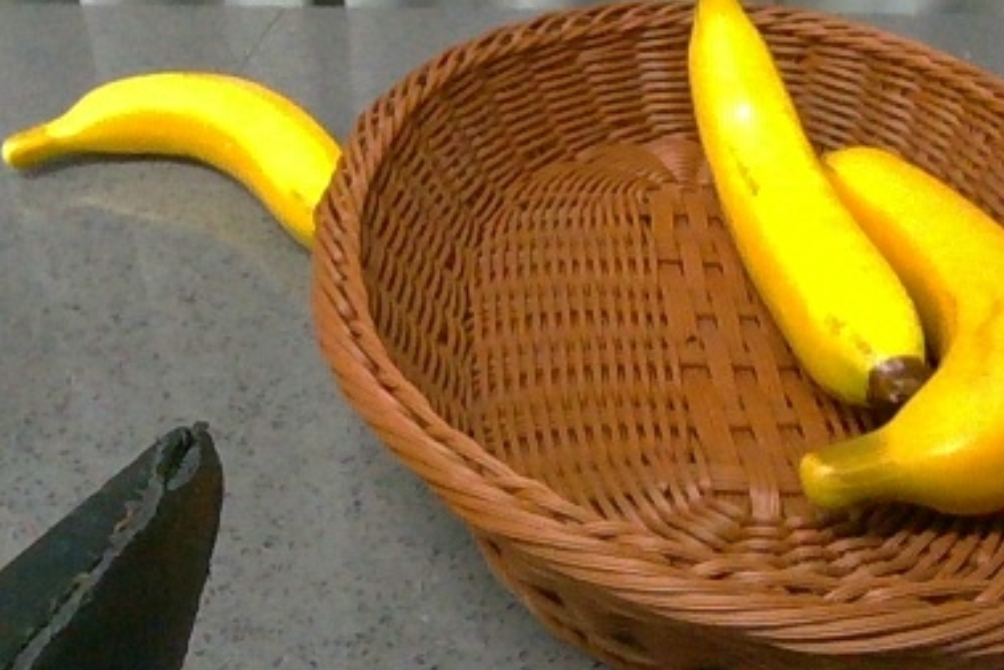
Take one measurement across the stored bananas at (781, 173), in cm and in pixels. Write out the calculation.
Real span ≈ 3.7 cm
Edge pixels: (721, 205), (818, 155)
Span in pixels = √((818 - 721)² + (205 - 155)²) = 109 px
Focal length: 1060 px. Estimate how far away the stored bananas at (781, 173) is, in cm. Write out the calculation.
Depth = focal length × real span / span in pixels = 1060 × 3.7 / 109 = 36.0 cm
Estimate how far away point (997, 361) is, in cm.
27.9
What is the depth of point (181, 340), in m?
0.366
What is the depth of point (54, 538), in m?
0.081
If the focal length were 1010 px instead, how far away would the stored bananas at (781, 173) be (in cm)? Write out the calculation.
Depth = focal length × real span / span in pixels = 1010 × 3.7 / 109 = 34.3 cm
